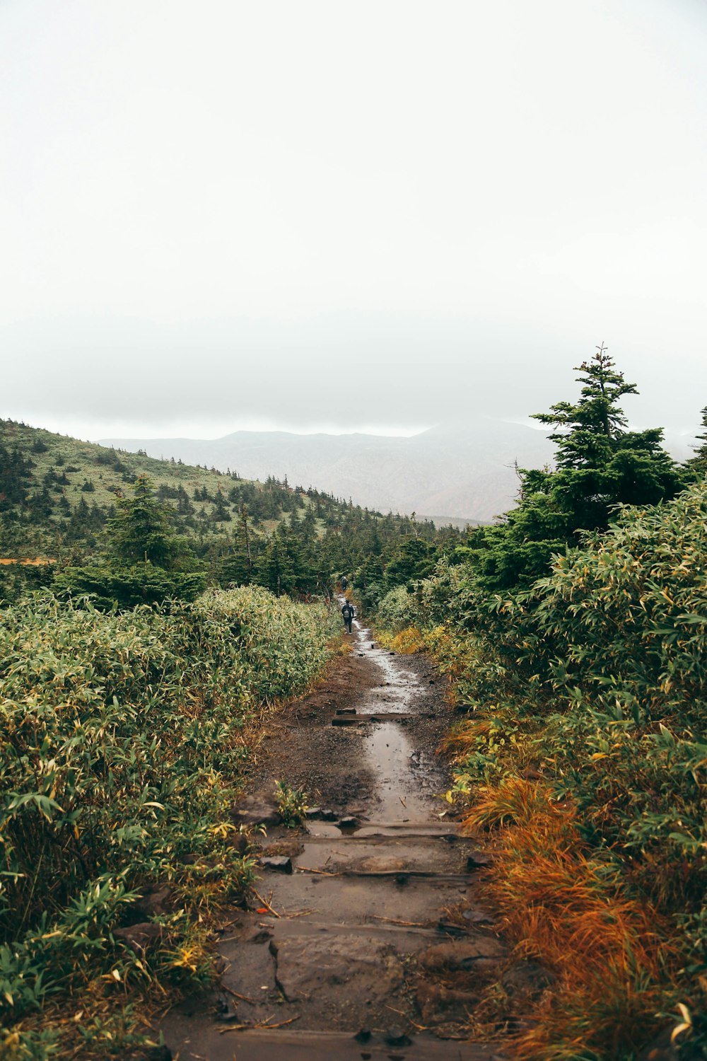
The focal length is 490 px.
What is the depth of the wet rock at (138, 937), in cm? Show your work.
Edge pixels: (115, 939), (161, 926)
Real size: about 39.0 cm
Size in pixels = sqrt((161 - 115)^2 + (939 - 926)^2) = 48 px
Distance = focal length * real size / size in pixels = 490 * 39.0 / 48 = 398.1 cm
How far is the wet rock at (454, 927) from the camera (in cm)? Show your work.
Edge pixels: (437, 923), (467, 934)
Real size: about 27.7 cm
Size in pixels = sqrt((467 - 437)^2 + (934 - 923)^2) = 32 px
Distance = focal length * real size / size in pixels = 490 * 27.7 / 32 = 424.2 cm
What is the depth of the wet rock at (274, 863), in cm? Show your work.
Edge pixels: (259, 861), (292, 865)
Real size: about 36.6 cm
Size in pixels = sqrt((292 - 259)^2 + (865 - 861)^2) = 33 px
Distance = focal length * real size / size in pixels = 490 * 36.6 / 33 = 543.5 cm
